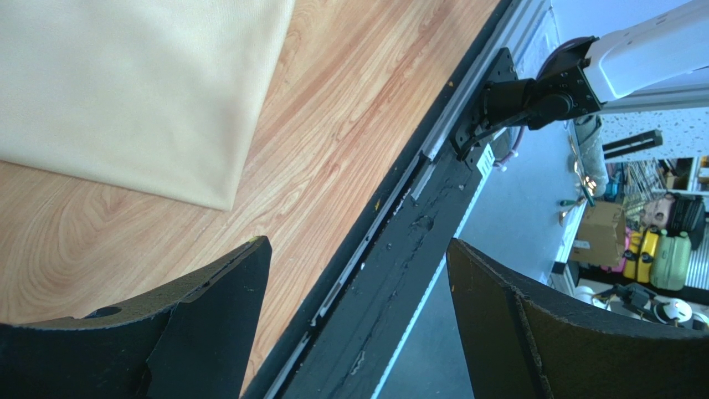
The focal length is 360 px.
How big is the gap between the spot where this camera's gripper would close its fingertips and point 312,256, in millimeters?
193

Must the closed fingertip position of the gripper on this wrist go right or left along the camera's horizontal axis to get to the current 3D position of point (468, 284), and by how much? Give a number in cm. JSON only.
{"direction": "right", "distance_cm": 3.7}

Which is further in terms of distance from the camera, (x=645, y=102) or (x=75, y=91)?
(x=645, y=102)

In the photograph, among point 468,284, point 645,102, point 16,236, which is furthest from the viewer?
point 645,102

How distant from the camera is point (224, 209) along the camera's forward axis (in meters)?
0.273

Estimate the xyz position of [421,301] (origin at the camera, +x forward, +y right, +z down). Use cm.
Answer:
(45.2, 7.7, 12.3)

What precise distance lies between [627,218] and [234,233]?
433.0 centimetres

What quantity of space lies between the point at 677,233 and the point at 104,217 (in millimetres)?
4754

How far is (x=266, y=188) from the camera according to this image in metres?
0.296

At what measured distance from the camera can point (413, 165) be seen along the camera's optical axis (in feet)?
1.420

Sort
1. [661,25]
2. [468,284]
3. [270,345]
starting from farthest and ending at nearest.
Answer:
[661,25] → [270,345] → [468,284]

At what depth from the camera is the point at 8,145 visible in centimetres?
18.7

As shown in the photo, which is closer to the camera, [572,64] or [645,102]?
[572,64]

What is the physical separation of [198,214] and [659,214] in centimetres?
464.6

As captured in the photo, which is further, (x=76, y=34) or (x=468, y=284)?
(x=76, y=34)

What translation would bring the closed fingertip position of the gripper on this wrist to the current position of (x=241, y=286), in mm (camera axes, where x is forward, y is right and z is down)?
(-36, -36, 7)

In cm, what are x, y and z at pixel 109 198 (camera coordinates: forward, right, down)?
(22.1, -15.5, -0.3)

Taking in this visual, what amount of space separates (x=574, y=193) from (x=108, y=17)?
933mm

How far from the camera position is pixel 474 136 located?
0.488 metres

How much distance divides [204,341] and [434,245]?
39.6 cm

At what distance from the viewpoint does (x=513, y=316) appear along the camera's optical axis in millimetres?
85

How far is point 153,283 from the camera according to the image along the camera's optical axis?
24.3 centimetres

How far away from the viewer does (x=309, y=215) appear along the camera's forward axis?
1.078 feet

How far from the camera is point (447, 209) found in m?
0.477

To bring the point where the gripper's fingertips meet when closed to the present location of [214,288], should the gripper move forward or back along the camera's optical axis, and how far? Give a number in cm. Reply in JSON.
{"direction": "back", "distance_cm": 5.7}

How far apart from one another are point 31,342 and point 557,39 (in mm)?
844

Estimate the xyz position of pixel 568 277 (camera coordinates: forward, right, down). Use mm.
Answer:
(804, 469, 167)
